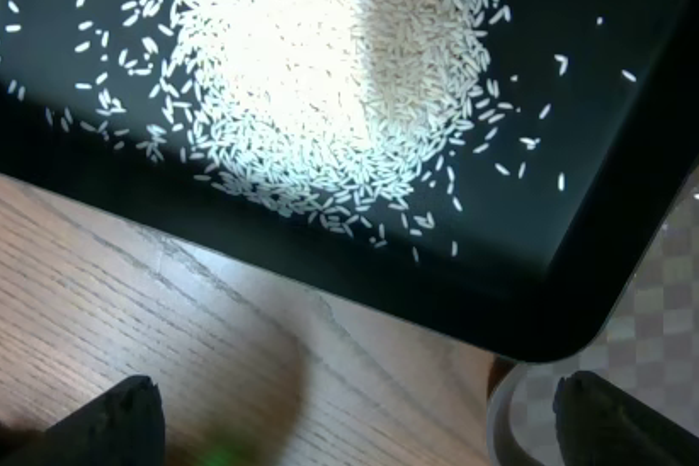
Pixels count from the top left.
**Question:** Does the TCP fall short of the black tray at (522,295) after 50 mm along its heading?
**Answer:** yes

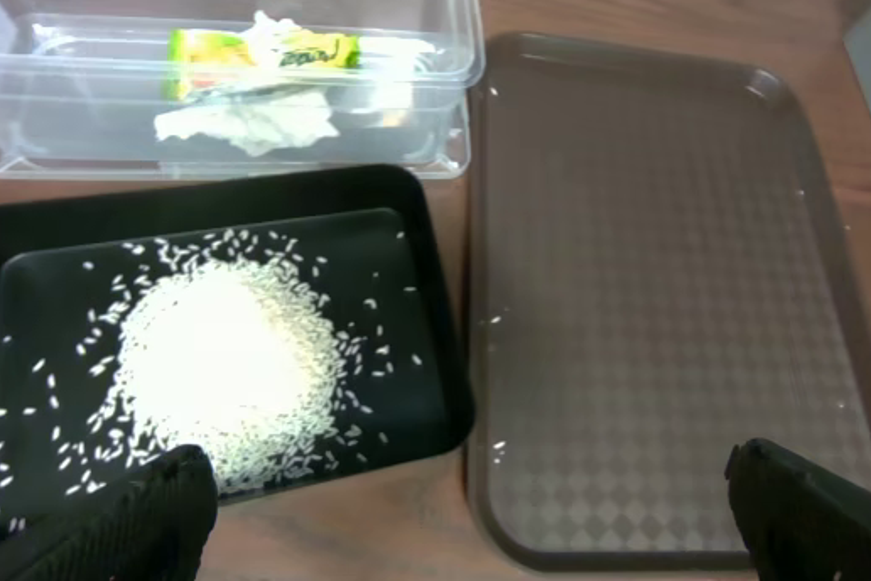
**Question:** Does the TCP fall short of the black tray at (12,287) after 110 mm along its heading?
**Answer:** yes

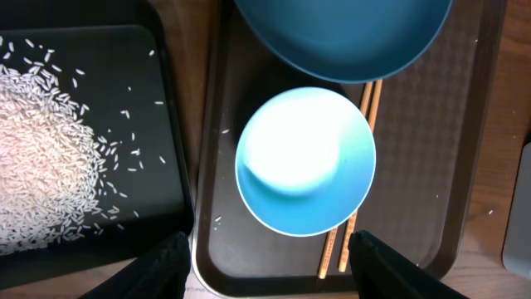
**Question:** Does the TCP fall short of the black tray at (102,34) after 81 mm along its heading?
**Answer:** yes

